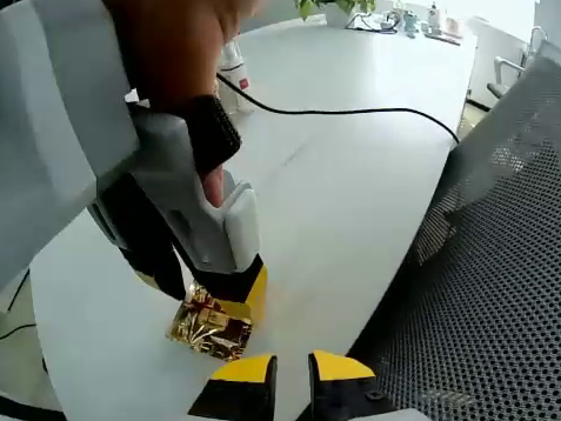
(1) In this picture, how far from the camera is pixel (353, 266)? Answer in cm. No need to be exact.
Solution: 18 centimetres
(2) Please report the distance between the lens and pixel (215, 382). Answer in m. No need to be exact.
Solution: 0.07 metres
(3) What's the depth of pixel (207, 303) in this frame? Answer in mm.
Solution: 165 millimetres
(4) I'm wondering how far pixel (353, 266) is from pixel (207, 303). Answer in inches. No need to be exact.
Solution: 4 inches
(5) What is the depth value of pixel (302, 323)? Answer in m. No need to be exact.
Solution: 0.16 metres
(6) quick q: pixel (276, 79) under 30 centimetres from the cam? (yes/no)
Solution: no
